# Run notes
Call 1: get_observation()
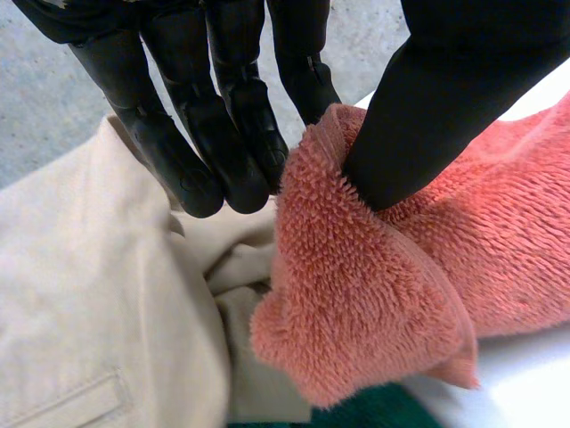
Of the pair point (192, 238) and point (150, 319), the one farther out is point (192, 238).
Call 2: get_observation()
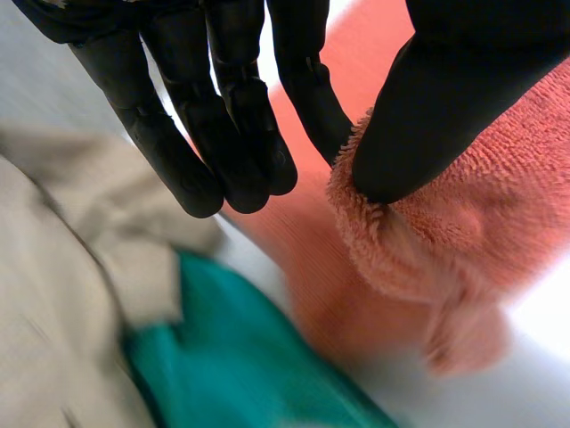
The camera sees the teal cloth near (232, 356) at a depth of 20.5 cm.
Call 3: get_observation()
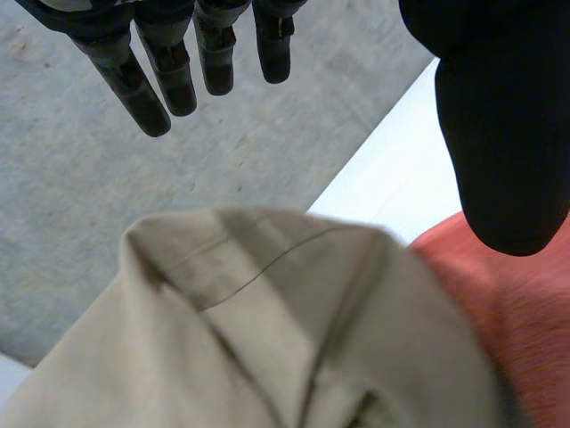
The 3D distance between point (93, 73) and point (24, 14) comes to 8.6 cm.
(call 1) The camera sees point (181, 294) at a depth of 15.9 cm.
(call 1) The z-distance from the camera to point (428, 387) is 15.5 cm.
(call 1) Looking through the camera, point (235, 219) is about 21.1 cm away.
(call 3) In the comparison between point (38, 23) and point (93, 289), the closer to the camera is point (38, 23).
